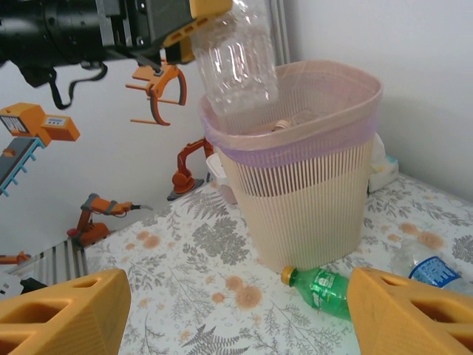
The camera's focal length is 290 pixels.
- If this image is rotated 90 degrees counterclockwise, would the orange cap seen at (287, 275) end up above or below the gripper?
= above
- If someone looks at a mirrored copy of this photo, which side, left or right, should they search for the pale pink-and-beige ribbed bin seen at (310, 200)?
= left
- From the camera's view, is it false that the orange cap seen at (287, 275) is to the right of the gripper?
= no
